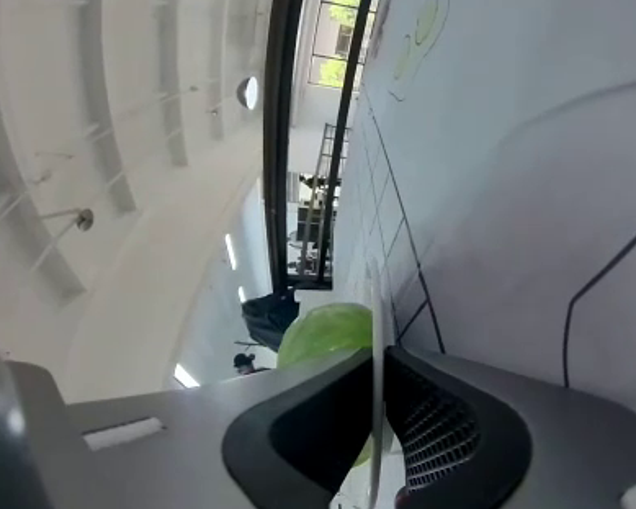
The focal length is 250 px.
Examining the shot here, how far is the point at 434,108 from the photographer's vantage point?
126 mm

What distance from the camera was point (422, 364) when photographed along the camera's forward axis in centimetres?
8.4

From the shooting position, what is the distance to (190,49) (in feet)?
10.41

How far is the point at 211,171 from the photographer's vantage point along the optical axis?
4.29 metres

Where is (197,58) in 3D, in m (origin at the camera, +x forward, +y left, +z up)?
(3.383, 2.235, 3.121)

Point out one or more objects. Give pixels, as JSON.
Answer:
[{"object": "vegetable", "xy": [326, 331]}]

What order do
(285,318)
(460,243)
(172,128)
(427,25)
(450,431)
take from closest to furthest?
(450,431)
(460,243)
(427,25)
(285,318)
(172,128)

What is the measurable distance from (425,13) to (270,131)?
655 mm

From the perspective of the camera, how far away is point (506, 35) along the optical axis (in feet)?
0.18

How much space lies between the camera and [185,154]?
415.0 cm

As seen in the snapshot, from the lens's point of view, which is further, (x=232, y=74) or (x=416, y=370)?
(x=232, y=74)

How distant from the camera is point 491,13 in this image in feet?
0.20

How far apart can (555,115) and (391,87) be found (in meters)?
0.25

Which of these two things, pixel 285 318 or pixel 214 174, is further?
pixel 214 174

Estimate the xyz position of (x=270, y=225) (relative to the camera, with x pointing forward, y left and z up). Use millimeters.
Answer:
(972, 184, 111)

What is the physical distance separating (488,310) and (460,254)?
0.097ft

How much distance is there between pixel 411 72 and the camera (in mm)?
170

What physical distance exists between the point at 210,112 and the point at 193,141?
2.190 feet
